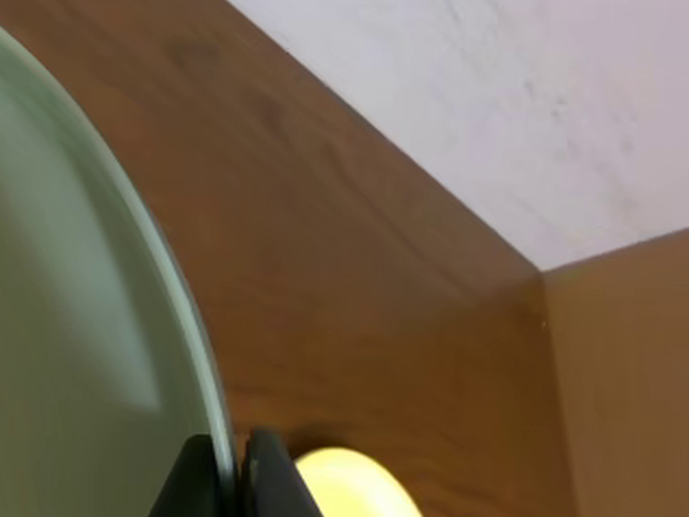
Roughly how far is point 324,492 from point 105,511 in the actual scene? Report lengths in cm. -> 34.0 cm
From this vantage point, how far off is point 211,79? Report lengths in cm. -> 50.8 cm
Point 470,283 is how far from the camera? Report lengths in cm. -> 72.9 cm
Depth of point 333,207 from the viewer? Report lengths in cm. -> 57.8 cm
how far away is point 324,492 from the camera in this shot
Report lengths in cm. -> 42.9 cm
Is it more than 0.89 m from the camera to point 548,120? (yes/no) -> no
